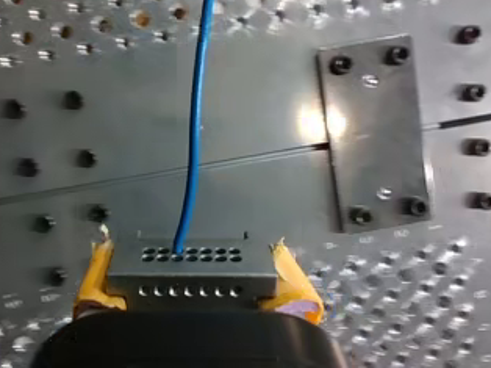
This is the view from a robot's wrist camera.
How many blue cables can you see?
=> I can see one blue cable.
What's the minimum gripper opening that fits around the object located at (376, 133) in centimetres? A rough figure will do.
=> The object located at (376, 133) measures 5 centimeters across.
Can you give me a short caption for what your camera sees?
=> A blue cable runs down across a grey metal surface dotted with holes and dark bolts.
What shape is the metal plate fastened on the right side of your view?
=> It's a flat rectangle, taller than it is wide.
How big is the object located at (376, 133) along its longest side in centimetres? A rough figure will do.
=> Physically, the object located at (376, 133) is about 10 centimeters in length.
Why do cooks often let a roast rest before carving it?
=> Resting lets the juices settle back through the meat, so fewer run out when it's cut.
